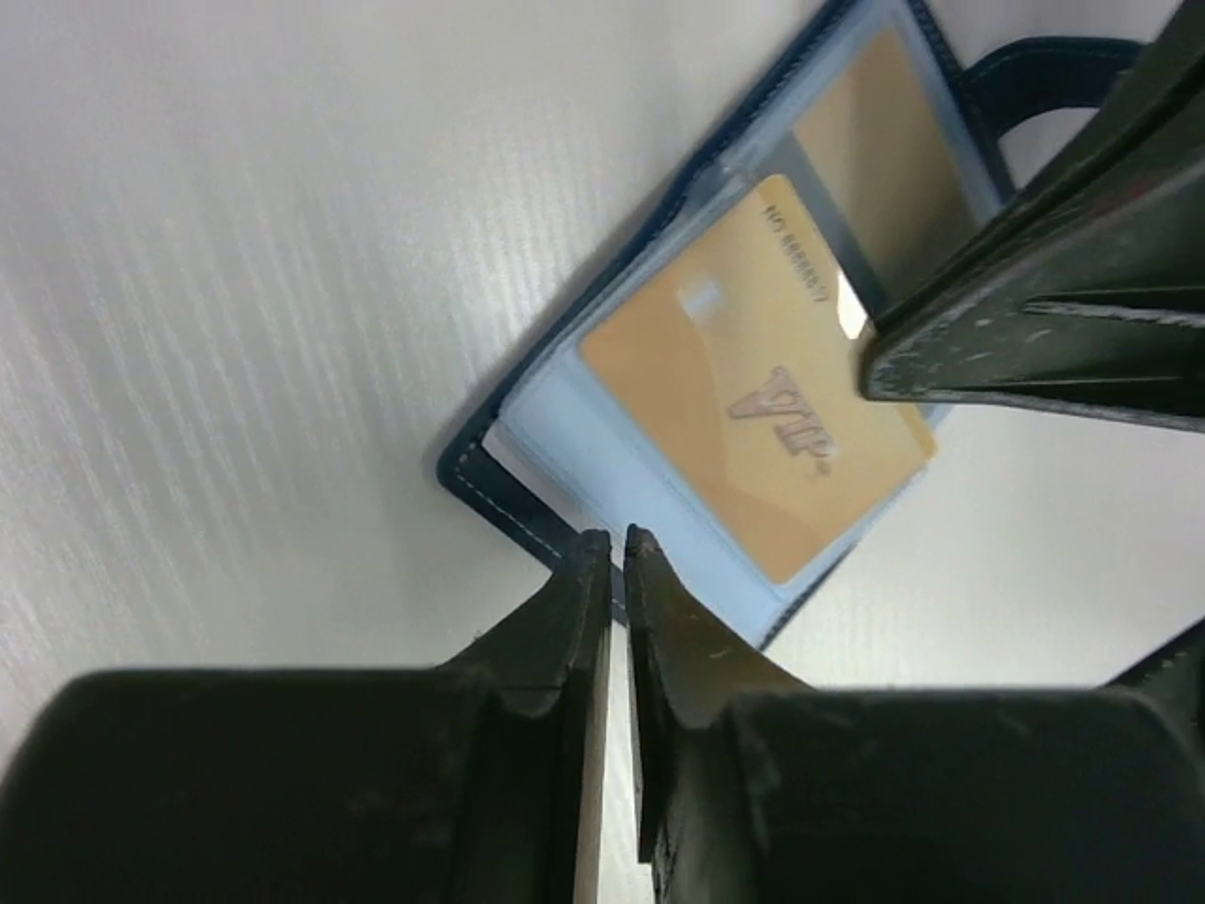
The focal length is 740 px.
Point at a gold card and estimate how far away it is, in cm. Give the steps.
Location: (729, 358)
Edges: (675, 466), (840, 326)
Apparent size = sqrt((840 - 675)^2 + (466 - 326)^2) = 216 px
Real size: about 5.0 cm
Distance from the camera = focal length * real size / apparent size = 740 * 5.0 / 216 = 17.1 cm
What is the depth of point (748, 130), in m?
0.155
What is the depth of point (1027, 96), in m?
0.197
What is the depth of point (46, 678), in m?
0.123
